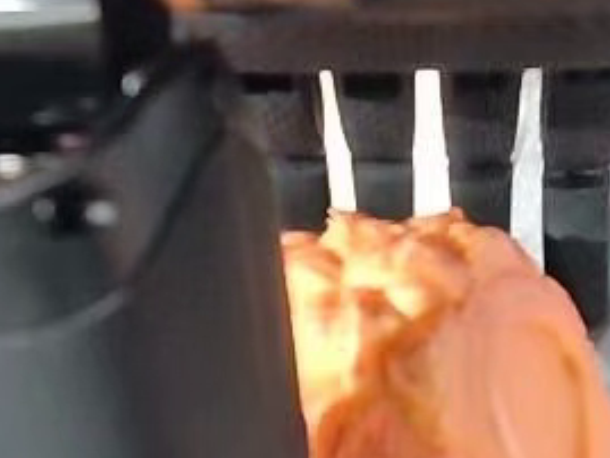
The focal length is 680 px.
the spot at (51,69) range from camera	5 cm
the spot at (586,148) range from camera	12 cm
the spot at (524,311) range from camera	11 cm
the spot at (466,243) range from camera	12 cm
